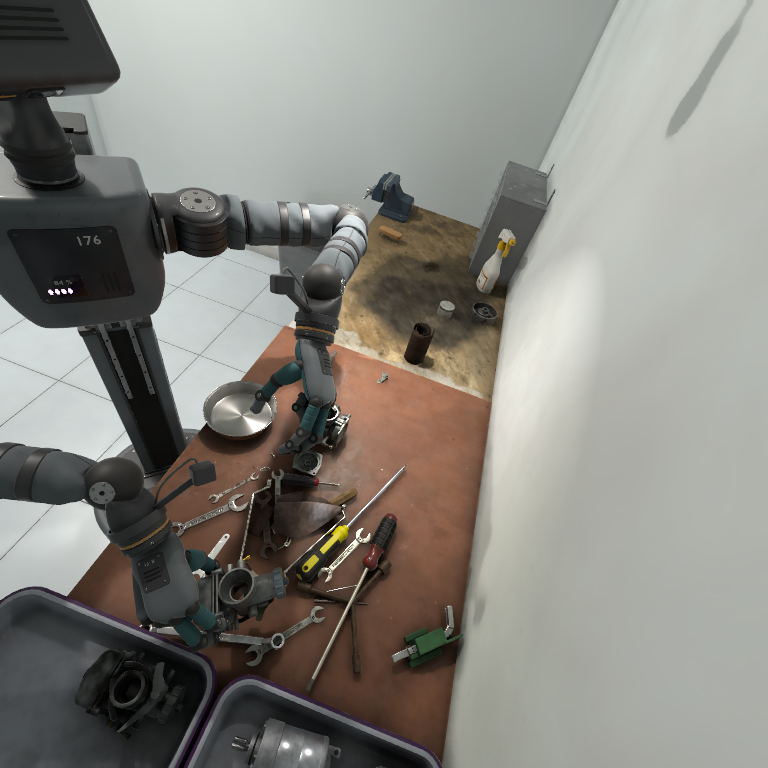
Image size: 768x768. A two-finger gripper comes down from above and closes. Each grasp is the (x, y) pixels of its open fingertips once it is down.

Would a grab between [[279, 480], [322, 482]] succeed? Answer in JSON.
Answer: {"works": true}

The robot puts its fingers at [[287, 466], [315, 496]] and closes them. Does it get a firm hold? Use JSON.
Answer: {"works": false, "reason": "blocked"}

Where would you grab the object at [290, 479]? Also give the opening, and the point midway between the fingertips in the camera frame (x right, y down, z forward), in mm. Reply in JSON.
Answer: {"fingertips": [[279, 481], [321, 482]], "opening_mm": 84, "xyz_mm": [-169, 199, 799]}

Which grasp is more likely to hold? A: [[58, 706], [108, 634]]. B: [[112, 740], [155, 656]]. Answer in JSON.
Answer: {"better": "B", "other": "slips"}

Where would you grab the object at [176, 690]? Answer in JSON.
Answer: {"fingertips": [[108, 729], [154, 656]]}

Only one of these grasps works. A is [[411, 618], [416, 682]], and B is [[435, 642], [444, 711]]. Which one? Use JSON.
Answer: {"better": "A", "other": "finger_hits_object"}

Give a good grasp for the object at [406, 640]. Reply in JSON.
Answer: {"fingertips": [[402, 631], [428, 669]]}

